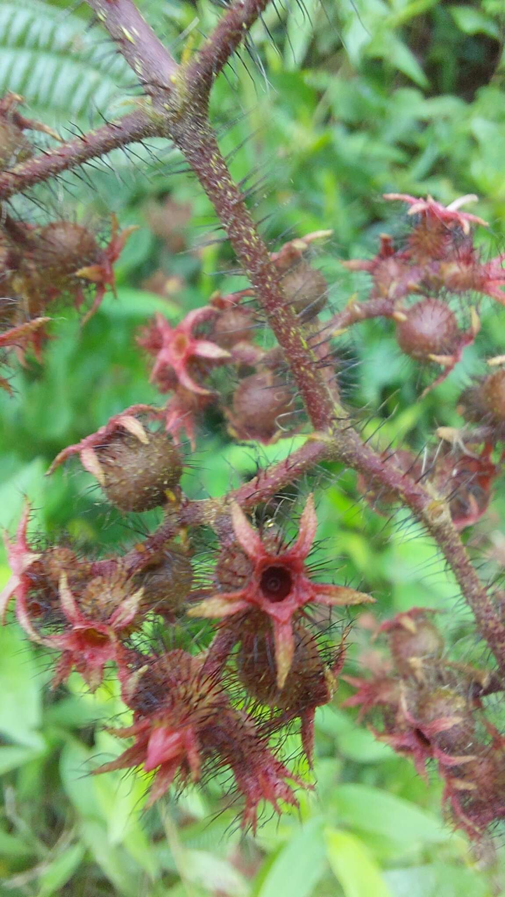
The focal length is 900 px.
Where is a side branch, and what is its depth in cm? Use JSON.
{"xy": [254, 261], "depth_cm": 11.2}
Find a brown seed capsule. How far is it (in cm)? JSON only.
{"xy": [265, 668], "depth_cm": 10.2}
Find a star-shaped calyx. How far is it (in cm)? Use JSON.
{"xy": [277, 585], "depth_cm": 9.8}
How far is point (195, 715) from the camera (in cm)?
10.4
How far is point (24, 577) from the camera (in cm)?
10.9
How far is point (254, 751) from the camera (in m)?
0.109
